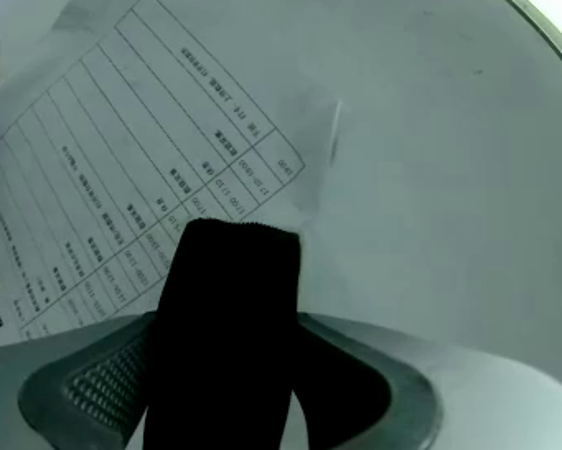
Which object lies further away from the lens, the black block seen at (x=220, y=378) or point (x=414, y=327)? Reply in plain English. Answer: Of the pair the black block seen at (x=220, y=378) and point (x=414, y=327), the one farther out is point (x=414, y=327).
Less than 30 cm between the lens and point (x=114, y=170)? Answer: yes
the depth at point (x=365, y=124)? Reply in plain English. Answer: Point (x=365, y=124) has a depth from the camera of 14.1 cm.
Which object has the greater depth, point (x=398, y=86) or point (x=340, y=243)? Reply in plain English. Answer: Checking point (x=398, y=86) against point (x=340, y=243), the farther from the camera turns out to be point (x=398, y=86).
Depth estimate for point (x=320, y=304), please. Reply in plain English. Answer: Along the camera's viewing axis, point (x=320, y=304) is 11.9 cm out.
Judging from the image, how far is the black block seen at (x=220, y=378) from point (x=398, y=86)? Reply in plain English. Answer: The 3D distance between the black block seen at (x=220, y=378) and point (x=398, y=86) comes to 18.8 cm.
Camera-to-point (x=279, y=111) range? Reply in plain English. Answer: The distance between the lens and point (x=279, y=111) is 13.6 cm.
